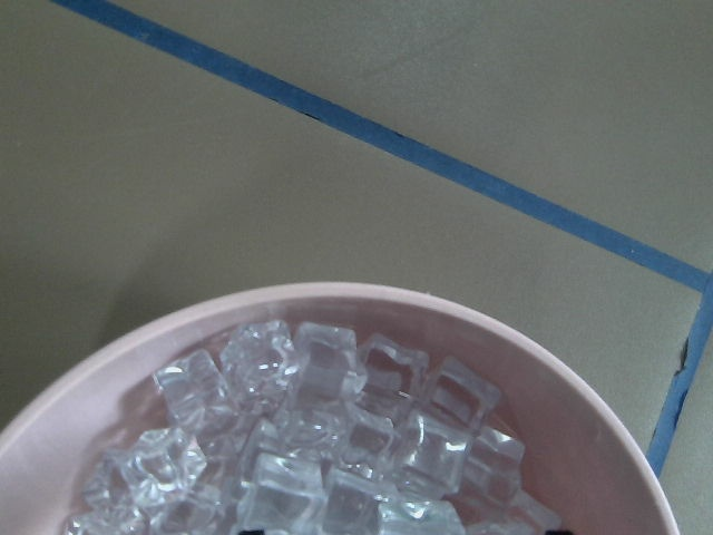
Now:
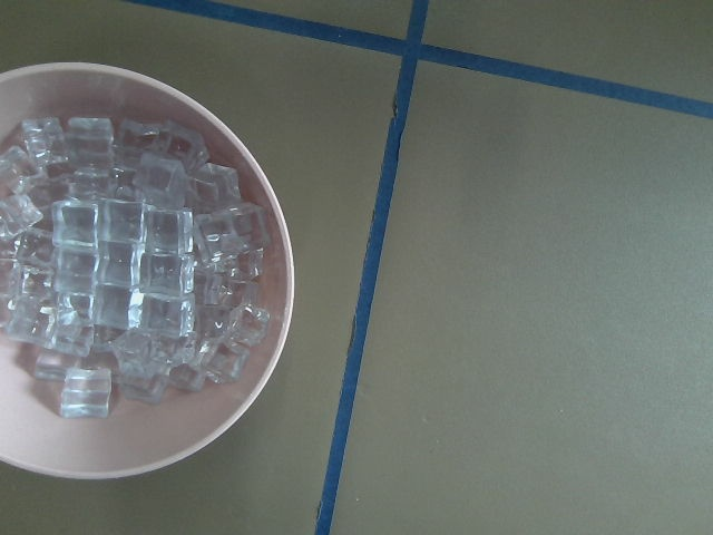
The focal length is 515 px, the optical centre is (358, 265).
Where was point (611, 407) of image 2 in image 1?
out of view
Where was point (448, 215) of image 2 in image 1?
out of view
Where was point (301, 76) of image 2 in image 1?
[575, 292]
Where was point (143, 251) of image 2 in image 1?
out of view
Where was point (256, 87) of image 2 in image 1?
[516, 294]
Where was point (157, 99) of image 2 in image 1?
[495, 353]
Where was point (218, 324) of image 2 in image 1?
out of view
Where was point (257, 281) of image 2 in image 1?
out of view
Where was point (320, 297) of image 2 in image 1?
out of view
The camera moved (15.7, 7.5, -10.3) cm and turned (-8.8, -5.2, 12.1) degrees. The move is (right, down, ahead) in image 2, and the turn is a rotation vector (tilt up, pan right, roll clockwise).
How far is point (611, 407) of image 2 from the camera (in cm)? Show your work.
Match in image 1: out of view, so can't triangulate
Depth by eye ~ 36.6 cm
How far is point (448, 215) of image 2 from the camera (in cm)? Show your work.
Match in image 1: out of view, so can't triangulate
Depth by eye ~ 34.7 cm
